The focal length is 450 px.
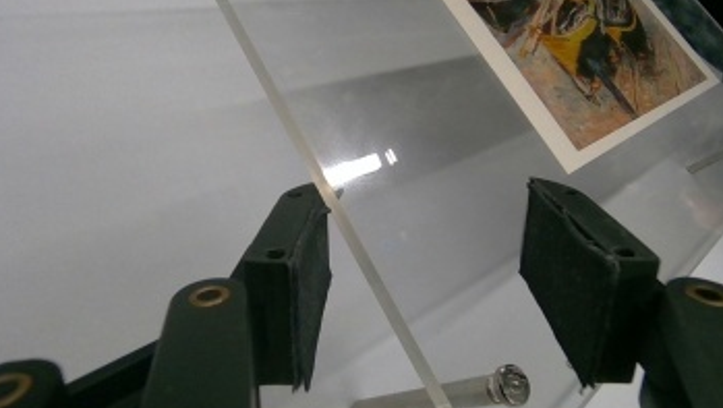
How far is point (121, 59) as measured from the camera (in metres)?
0.20

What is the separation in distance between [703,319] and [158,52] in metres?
0.22

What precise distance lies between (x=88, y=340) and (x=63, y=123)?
0.09m

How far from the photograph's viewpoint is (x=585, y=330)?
7.6cm

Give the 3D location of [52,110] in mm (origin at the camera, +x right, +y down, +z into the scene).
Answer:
(-115, -35, 170)

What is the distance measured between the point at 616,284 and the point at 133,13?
0.762 feet

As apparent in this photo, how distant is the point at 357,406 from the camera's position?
0.466ft

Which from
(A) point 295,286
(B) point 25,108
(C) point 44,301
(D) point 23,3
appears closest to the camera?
(A) point 295,286

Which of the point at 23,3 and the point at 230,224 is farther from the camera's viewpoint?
the point at 23,3

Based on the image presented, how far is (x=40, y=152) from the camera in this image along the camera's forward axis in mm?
159

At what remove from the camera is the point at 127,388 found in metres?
0.07

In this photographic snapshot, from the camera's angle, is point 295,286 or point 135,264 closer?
point 295,286

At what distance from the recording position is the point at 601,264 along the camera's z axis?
7.1 cm

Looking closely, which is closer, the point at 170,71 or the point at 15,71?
the point at 15,71

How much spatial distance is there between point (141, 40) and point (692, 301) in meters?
0.22

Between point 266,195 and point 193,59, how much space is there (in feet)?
0.27

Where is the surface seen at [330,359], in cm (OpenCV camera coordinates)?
(-1.0, 5.1, 15.0)

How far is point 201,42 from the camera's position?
0.22 m

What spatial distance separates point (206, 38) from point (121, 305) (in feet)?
0.46

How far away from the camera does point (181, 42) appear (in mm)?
214

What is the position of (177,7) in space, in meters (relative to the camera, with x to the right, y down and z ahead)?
(-0.093, -0.100, 0.228)

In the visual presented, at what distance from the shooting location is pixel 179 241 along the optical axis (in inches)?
6.17

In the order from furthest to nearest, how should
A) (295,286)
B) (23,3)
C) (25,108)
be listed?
(23,3) → (25,108) → (295,286)
